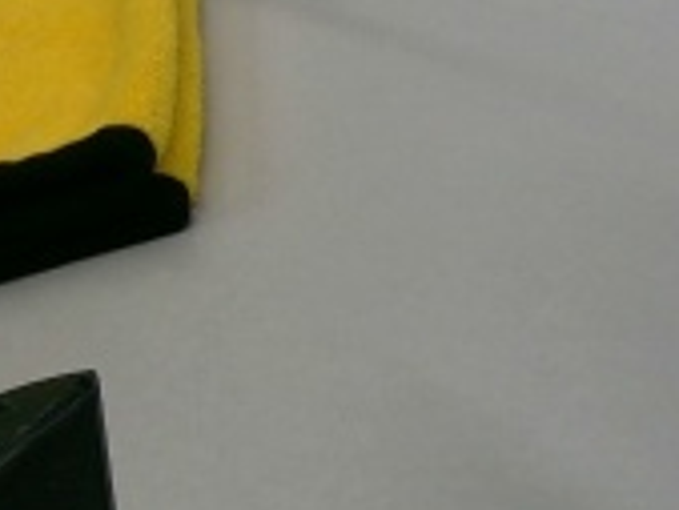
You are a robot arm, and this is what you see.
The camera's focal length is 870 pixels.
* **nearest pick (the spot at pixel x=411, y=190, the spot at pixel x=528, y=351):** the spot at pixel x=528, y=351
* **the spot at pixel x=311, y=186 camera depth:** 9.4 inches
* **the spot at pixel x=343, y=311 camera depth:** 8.0 inches
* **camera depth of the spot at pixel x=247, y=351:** 8.0 inches
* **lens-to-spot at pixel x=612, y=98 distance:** 9.1 inches
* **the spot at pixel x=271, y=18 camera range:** 12.1 inches
